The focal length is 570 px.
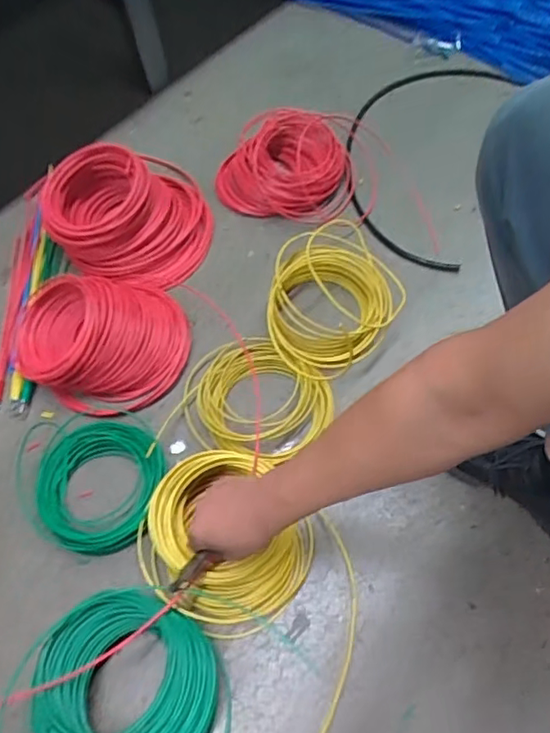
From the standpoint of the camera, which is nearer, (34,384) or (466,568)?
(466,568)

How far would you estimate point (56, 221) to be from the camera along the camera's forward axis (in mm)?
915

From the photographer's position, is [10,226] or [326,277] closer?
[326,277]

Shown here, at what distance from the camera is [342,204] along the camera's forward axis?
3.328ft

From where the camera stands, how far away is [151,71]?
3.576 ft

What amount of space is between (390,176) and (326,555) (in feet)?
2.349

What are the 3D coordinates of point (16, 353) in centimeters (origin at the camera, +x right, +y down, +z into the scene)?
(-38.9, -2.0, 86.2)

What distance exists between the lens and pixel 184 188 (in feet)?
3.343

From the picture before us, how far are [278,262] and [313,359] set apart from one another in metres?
0.168

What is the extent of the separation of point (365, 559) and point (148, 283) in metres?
0.535

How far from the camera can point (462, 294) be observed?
3.038 ft

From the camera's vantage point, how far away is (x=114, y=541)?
2.498 feet

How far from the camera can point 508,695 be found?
661 mm

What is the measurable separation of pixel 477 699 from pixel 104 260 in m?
0.806

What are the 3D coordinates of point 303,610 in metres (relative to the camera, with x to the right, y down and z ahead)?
(0.035, 0.306, 0.719)

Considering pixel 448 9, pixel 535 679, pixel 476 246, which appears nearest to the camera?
pixel 535 679

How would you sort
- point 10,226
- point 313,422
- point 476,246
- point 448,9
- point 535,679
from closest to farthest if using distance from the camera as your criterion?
point 535,679, point 313,422, point 476,246, point 10,226, point 448,9

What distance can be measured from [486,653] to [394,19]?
4.523 feet

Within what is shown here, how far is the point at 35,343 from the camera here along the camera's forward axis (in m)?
0.868

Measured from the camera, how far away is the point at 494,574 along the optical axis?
0.721 m

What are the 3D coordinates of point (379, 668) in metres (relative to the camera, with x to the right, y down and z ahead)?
(0.124, 0.359, 0.680)

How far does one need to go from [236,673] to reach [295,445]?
11.56 inches

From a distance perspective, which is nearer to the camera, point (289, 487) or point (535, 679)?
point (289, 487)
